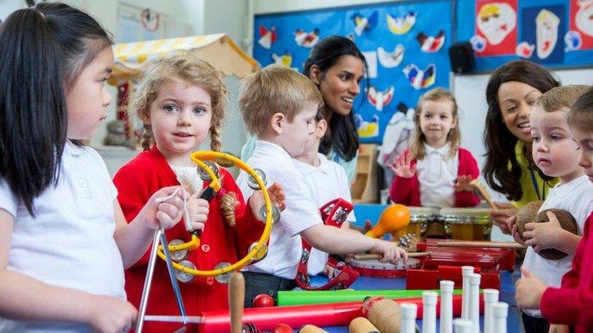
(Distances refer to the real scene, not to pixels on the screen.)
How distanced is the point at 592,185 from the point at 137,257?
104 cm

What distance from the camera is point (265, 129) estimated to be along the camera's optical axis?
181cm

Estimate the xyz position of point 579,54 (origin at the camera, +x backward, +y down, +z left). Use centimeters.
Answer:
(-461, -85, -214)

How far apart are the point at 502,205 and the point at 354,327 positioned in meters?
1.58

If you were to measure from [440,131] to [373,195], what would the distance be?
1.75m

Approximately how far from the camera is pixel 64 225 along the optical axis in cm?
104

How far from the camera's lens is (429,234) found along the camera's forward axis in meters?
2.39

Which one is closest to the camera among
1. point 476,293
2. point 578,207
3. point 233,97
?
point 476,293

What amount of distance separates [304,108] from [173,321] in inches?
36.0

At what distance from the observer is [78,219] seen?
41.8 inches

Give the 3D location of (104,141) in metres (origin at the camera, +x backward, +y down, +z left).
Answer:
(-4.91, -0.20, 1.54)

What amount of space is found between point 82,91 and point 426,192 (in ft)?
7.68

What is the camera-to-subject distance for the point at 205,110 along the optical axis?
147cm

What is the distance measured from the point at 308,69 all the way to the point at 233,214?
4.16 feet

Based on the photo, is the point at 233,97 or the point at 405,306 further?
the point at 233,97

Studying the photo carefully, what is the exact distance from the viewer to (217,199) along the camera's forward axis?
1447 millimetres

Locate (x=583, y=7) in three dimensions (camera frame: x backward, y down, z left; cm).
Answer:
(-459, -120, -216)

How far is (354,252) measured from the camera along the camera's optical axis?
1.68m

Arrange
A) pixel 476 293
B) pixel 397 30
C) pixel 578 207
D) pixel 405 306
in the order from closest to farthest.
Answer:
pixel 405 306 → pixel 476 293 → pixel 578 207 → pixel 397 30

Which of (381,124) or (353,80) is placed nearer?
(353,80)

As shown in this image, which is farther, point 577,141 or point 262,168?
point 262,168

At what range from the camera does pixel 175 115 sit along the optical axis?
4.71 feet

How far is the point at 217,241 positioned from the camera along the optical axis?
144 cm
